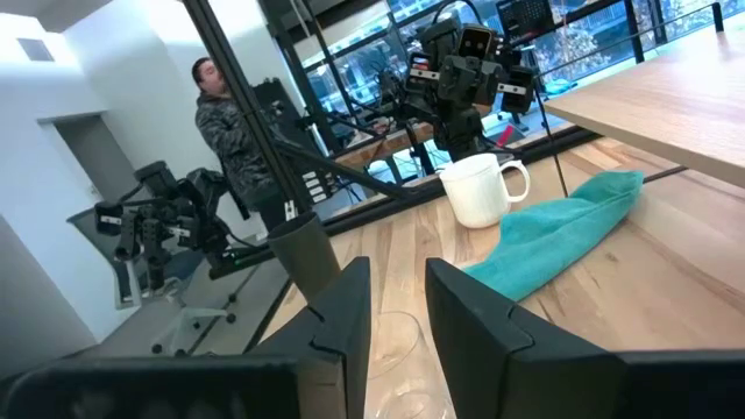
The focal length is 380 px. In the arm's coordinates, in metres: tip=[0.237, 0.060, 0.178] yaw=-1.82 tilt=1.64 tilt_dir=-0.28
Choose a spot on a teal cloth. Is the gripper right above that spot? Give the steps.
Teal cloth: pixel (552, 232)
Going straight down, the gripper lands: below the picture
Error right in the picture ≈ 0.144 m
Error up in the picture ≈ 0.321 m
Picture right, in the arm's axes = (cos(yaw), sin(yaw)) = (cos(-1.82), sin(-1.82)) = (-0.247, -0.969)
Picture up, in the arm's axes = (-sin(yaw), cos(yaw)) = (0.969, -0.247)
Move = error right × picture right + error up × picture up = 0.144 × (-0.247, -0.969) + 0.321 × (0.969, -0.247) = (0.275, -0.219) m
New position = tip + move = (0.237, 0.060) + (0.275, -0.219) = (0.512, -0.159) m
Distance to move = √(0.275² + (-0.219)²) = 0.352 m
Lined up (within 0.02 m)? 0.352 ≥ 0.02, so no
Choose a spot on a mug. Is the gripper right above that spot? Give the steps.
Mug: pixel (472, 178)
Going straight down, the gripper lands: below the picture
Error right in the picture ≈ 0.093 m
Error up in the picture ≈ 0.420 m
Picture right, in the arm's axes = (cos(yaw), sin(yaw)) = (cos(-1.82), sin(-1.82)) = (-0.247, -0.969)
Picture up, in the arm's axes = (-sin(yaw), cos(yaw)) = (0.969, -0.247)
Move = error right × picture right + error up × picture up = 0.093 × (-0.247, -0.969) + 0.420 × (0.969, -0.247) = (0.384, -0.194) m
New position = tip + move = (0.237, 0.060) + (0.384, -0.194) = (0.621, -0.134) m
Distance to move = √(0.384² + (-0.194)²) = 0.430 m
Lined up (within 0.02 m)? 0.430 ≥ 0.02, so no
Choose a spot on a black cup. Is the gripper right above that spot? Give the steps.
Black cup: pixel (298, 240)
Going straight down, the gripper lands: below the picture
Error right in the picture ≈ -0.144 m
Error up in the picture ≈ 0.349 m
Picture right, in the arm's axes = (cos(yaw), sin(yaw)) = (cos(-1.82), sin(-1.82)) = (-0.247, -0.969)
Picture up, in the arm's axes = (-sin(yaw), cos(yaw)) = (0.969, -0.247)
Move = error right × picture right + error up × picture up = -0.144 × (-0.247, -0.969) + 0.349 × (0.969, -0.247) = (0.374, 0.053) m
New position = tip + move = (0.237, 0.060) + (0.374, 0.053) = (0.611, 0.113) m
Distance to move = √(0.374² + 0.053²) = 0.378 m
Lined up (within 0.02 m)? 0.378 ≥ 0.02, so no
